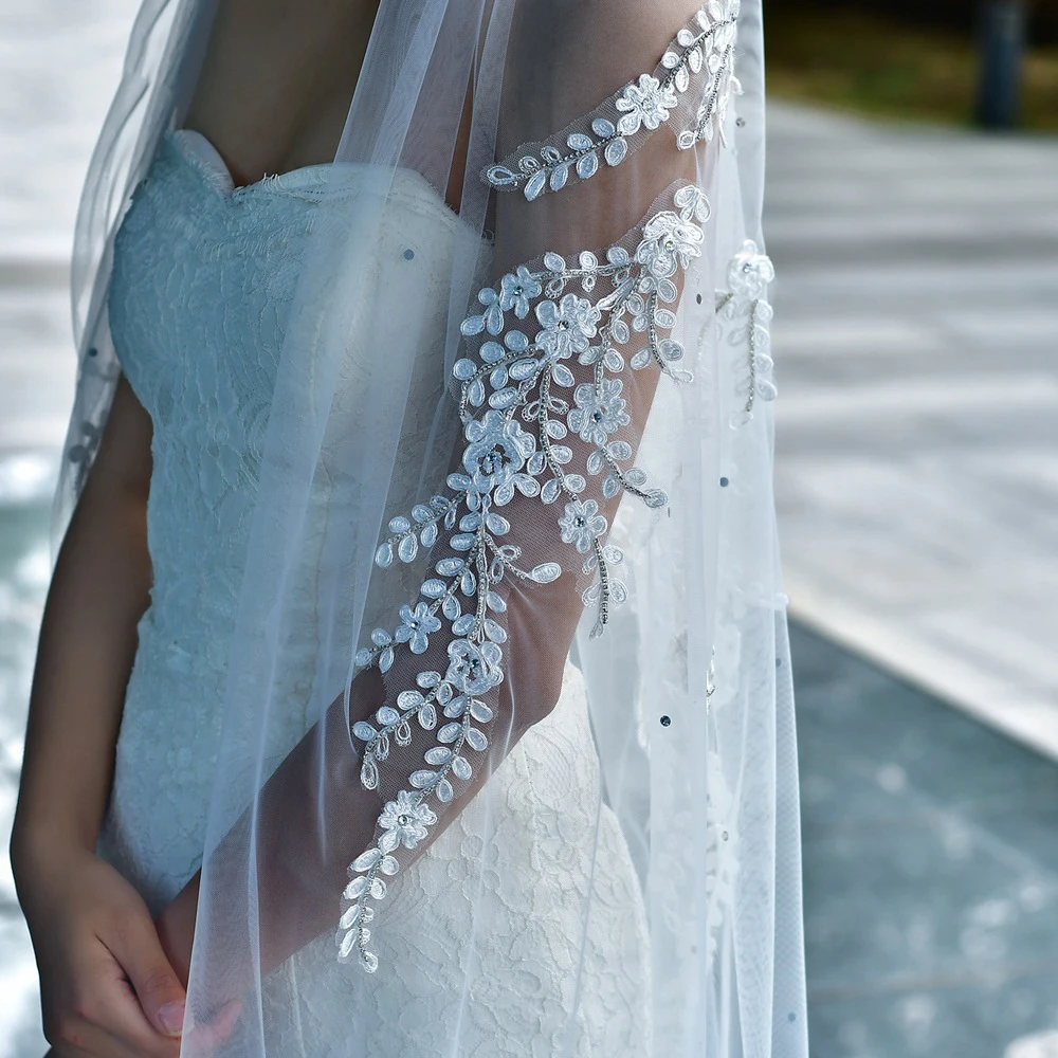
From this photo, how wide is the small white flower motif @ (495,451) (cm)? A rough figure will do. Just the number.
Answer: 3
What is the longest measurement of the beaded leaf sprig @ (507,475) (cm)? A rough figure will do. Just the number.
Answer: 36
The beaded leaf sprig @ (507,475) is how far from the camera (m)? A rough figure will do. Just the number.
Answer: 0.97
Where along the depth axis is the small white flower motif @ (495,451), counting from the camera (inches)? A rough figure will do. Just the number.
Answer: 38
